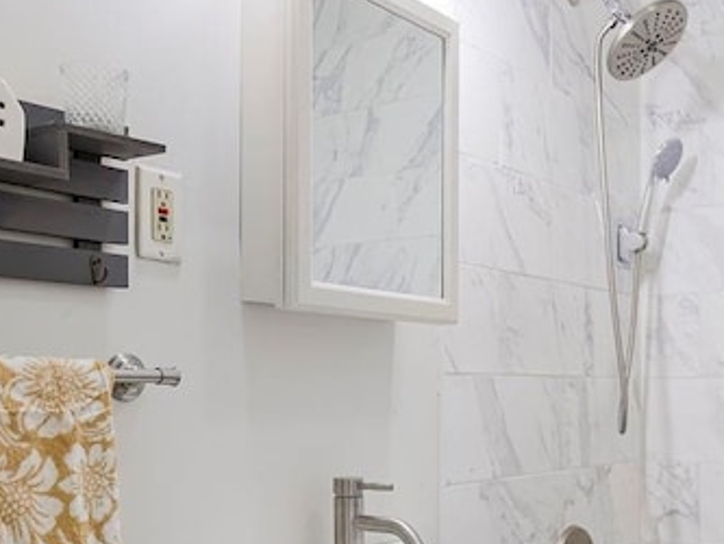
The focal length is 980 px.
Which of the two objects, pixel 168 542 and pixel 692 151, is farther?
pixel 692 151

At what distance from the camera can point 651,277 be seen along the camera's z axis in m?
2.70

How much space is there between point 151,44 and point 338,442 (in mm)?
702

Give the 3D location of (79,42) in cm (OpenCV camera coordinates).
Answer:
(-36, -29, 131)

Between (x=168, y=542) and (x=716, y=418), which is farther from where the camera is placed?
(x=716, y=418)

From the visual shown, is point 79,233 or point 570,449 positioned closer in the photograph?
point 79,233

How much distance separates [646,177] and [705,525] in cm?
98

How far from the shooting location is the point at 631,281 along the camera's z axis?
2.68 metres

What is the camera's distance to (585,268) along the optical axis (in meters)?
2.46

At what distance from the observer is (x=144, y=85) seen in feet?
4.56

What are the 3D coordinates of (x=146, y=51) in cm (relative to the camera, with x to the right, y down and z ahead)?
(-29, -30, 140)

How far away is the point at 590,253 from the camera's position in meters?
2.48

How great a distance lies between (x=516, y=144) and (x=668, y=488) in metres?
1.08

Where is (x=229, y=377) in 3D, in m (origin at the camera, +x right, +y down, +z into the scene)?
(-0.20, 0.16, 1.47)

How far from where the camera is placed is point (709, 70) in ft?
8.74

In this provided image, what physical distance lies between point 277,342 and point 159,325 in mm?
235

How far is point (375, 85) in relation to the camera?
1.69 metres

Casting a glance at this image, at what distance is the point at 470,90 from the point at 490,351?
1.81 ft

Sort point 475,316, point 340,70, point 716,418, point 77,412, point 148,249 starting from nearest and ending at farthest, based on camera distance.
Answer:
point 77,412
point 148,249
point 340,70
point 475,316
point 716,418

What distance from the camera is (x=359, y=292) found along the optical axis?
1.58 meters

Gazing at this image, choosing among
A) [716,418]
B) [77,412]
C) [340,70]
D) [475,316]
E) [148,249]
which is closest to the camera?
[77,412]

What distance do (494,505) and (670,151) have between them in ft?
3.81

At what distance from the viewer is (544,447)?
7.29ft
